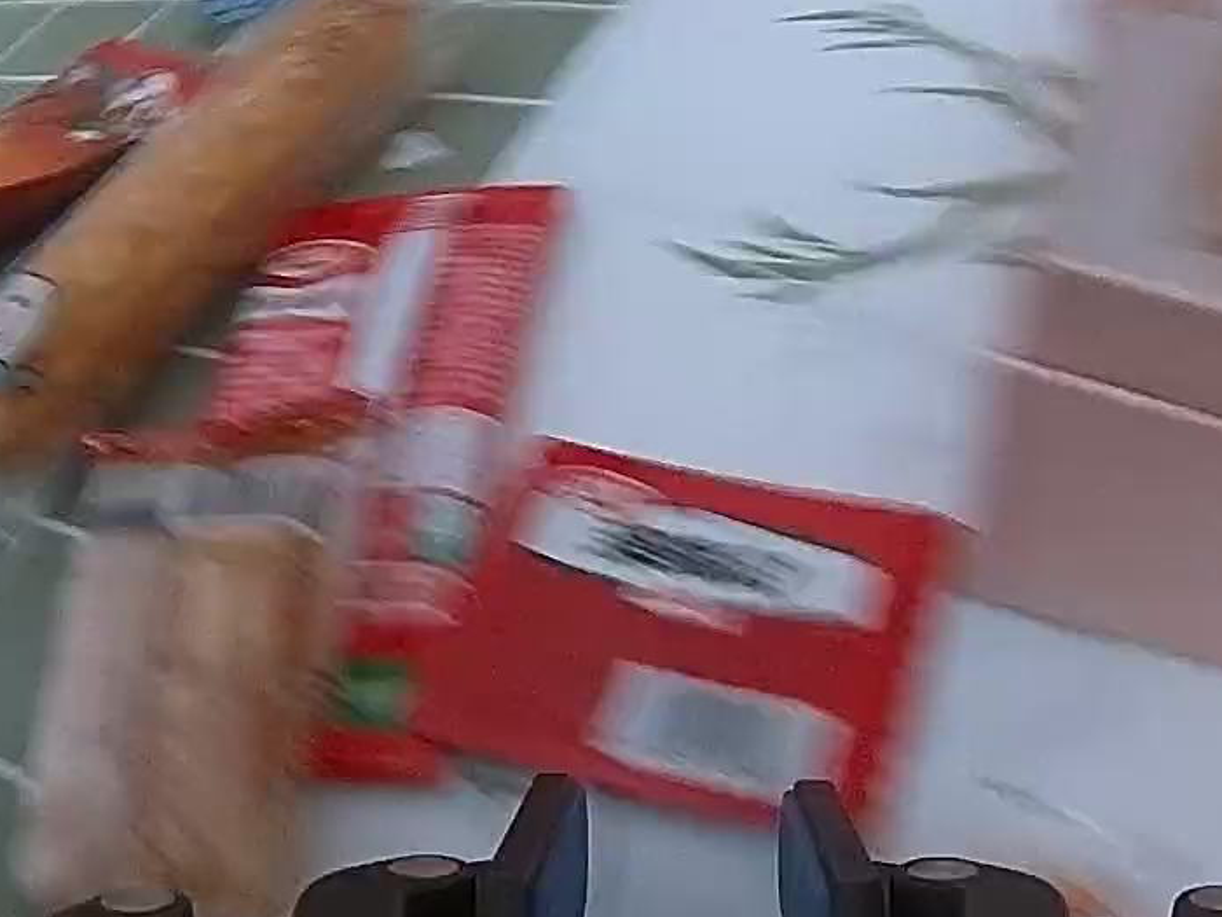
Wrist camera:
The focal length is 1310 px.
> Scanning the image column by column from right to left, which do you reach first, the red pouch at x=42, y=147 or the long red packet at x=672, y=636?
the long red packet
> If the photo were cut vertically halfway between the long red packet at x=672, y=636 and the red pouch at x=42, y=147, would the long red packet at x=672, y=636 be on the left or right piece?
right
